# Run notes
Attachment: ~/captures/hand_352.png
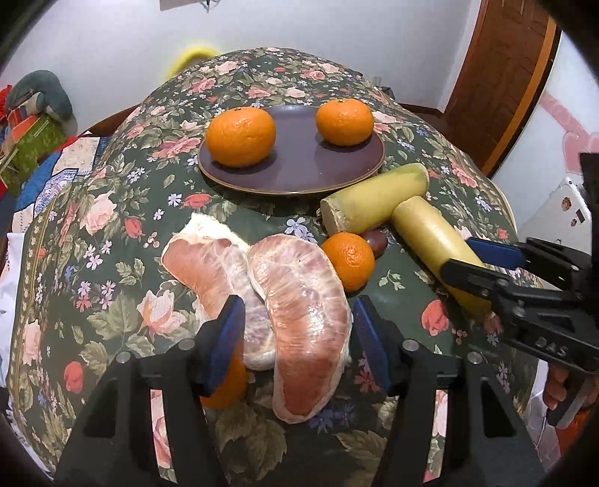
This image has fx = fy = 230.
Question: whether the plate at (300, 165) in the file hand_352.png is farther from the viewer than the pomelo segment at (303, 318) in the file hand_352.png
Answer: yes

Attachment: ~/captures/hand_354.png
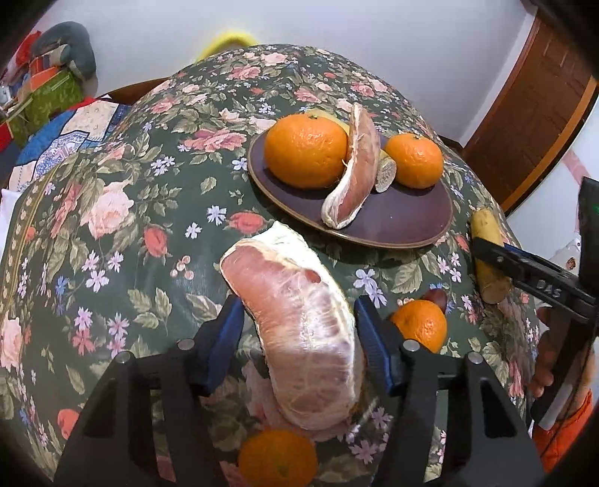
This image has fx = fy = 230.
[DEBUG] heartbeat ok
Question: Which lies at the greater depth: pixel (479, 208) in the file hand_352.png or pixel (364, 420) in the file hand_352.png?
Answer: pixel (479, 208) in the file hand_352.png

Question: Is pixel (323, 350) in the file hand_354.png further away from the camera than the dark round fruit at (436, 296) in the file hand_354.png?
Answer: no

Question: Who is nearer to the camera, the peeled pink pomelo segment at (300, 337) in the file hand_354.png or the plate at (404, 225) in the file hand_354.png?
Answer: the peeled pink pomelo segment

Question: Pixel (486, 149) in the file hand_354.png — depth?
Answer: about 144.7 centimeters

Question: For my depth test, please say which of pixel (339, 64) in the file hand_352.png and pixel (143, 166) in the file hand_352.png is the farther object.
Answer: pixel (339, 64) in the file hand_352.png

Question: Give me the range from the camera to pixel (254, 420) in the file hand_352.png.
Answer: about 9.3 centimeters

